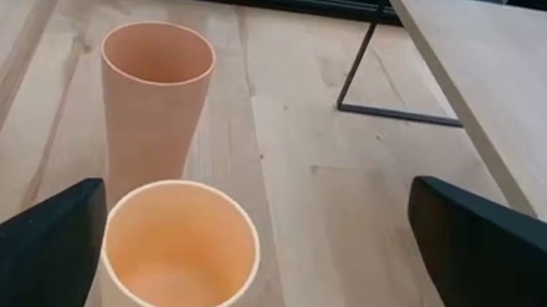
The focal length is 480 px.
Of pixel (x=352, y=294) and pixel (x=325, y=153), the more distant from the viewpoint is pixel (x=325, y=153).
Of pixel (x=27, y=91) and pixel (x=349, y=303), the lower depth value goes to pixel (x=349, y=303).
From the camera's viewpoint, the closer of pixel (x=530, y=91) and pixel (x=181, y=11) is pixel (x=530, y=91).
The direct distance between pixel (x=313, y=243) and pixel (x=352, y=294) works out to 4.8 centimetres.
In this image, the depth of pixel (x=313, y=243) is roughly 39.5 centimetres.
